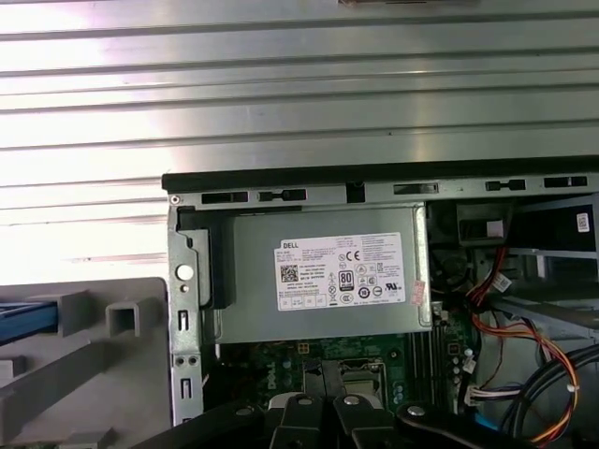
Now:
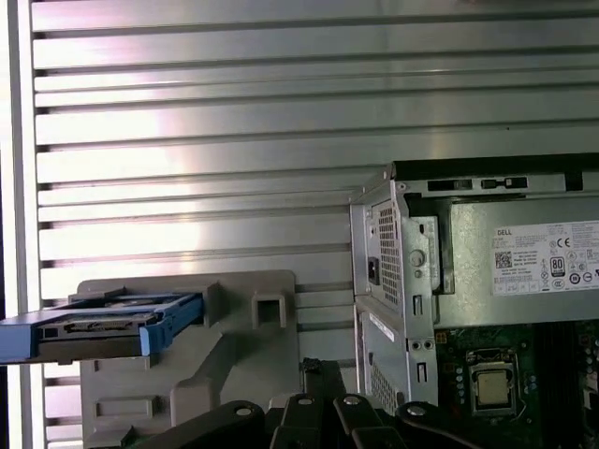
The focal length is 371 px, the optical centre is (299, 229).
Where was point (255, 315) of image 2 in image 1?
[109, 324]
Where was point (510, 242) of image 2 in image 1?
[296, 256]
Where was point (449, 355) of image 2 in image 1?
[315, 365]
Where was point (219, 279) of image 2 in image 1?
[89, 287]
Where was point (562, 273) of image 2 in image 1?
[351, 287]
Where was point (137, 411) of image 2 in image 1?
out of view
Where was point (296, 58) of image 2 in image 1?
[170, 64]
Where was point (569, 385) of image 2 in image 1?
[438, 395]
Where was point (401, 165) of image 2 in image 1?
[171, 177]
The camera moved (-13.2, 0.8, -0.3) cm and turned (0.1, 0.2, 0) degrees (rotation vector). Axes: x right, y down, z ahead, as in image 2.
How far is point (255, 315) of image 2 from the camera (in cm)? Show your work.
In image 1: (109, 324)
Lens distortion: small
With the camera's turn undone = (109, 324) rotated by (-0.1, -0.2, 0) degrees = (107, 325)
Disparity in x = 107 - 255 = -148 px
Pixels from centre = 107 - 299 = -192 px
Depth = (focal length × move right - pixels from centre × move ahead) / disparity = (371 × (-13.2) - (-192) × (-0.3)) / (-148) = (-4897.2 - 57.6) / (-148) = -4954.8 / (-148) = 33.5 cm
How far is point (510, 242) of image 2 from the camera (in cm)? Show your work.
In image 1: (296, 256)
Lens distortion: small
With the camera's turn undone = (296, 256) rotated by (-0.1, -0.2, 0) degrees = (295, 257)
Disparity in x = 295 - 510 = -215 px
Pixels from centre = 295 - 299 = -4 px
Depth = (focal length × move right - pixels from centre × move ahead) / disparity = (371 × (-13.2) - (-4) × (-0.3)) / (-215) = (-4897.2 - 1.2) / (-215) = -4898.4 / (-215) = 22.8 cm
